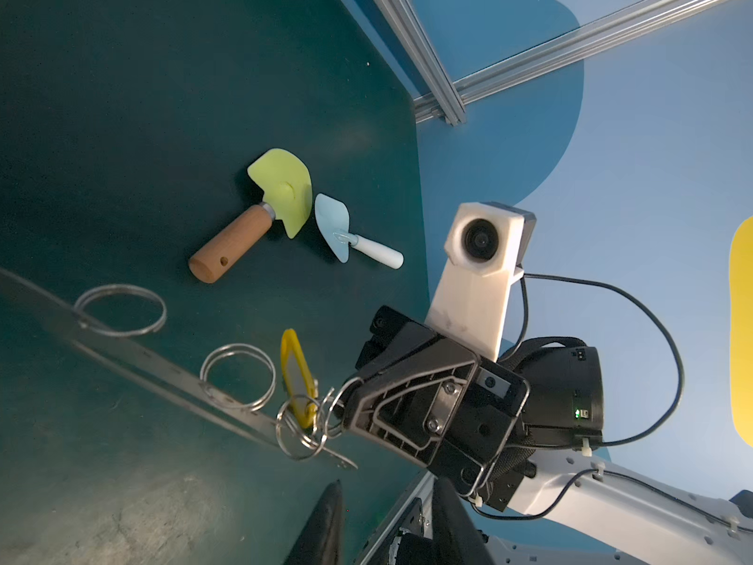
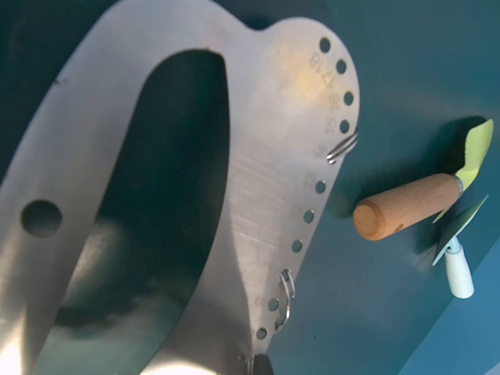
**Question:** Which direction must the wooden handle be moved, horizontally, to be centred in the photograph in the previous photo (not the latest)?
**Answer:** right

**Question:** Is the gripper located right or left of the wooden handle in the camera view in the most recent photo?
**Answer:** left

